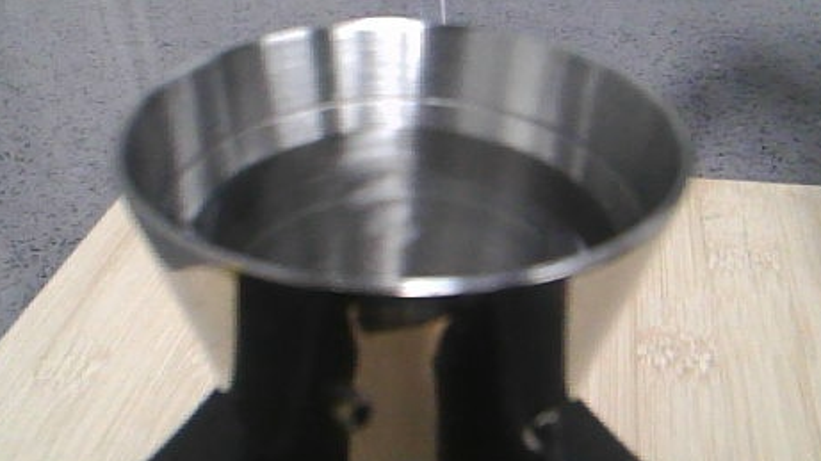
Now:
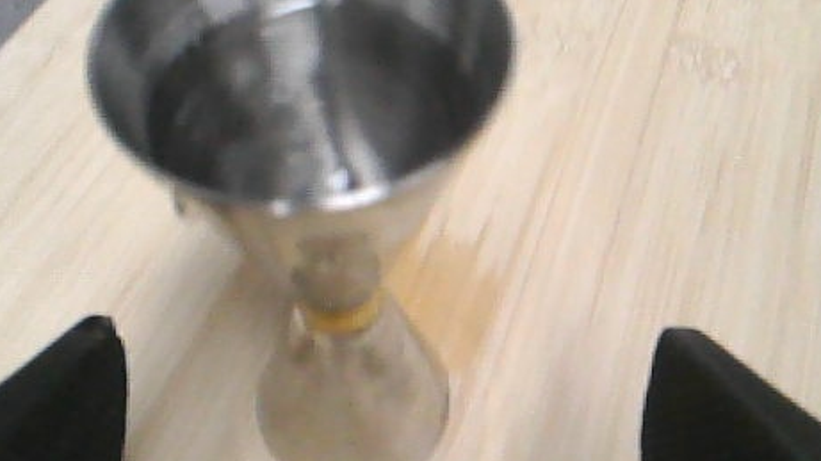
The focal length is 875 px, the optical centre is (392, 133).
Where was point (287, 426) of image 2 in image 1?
out of view
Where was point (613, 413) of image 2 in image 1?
out of view
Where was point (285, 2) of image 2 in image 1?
moved
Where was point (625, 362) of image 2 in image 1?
out of view
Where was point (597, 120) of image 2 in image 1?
hidden
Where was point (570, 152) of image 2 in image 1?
out of view
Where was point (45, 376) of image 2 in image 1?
on the gripper
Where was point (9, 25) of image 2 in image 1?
out of view
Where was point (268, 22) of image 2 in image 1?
moved
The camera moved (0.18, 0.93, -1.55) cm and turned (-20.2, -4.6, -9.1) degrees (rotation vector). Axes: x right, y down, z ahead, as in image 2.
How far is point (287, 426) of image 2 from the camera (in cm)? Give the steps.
Match in image 1: out of view, so can't triangulate
Depth by eye ≈ 18.0 cm
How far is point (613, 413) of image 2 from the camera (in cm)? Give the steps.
Match in image 1: out of view, so can't triangulate
Depth by eye ≈ 19.0 cm
